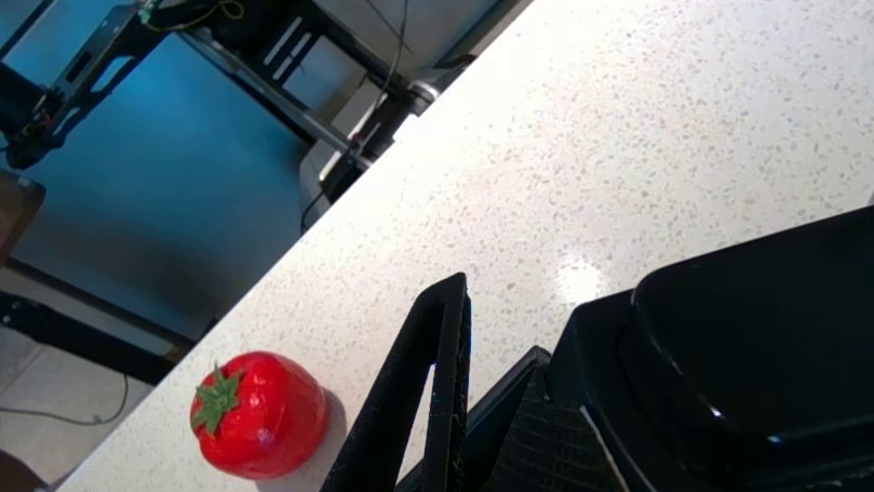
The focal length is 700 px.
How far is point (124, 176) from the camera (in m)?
1.580
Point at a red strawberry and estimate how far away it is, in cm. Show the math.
Position in the image: (257, 415)
Edge pixels: (194, 394), (323, 437)
Span in pixels = sqrt((323 - 194)^2 + (437 - 394)^2) = 136 px
Physical span ≈ 8.1 cm
Depth = focal length * physical span / span in pixels = 700 * 8.1 / 136 = 41.7 cm
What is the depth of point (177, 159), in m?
1.617
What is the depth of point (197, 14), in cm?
102.5
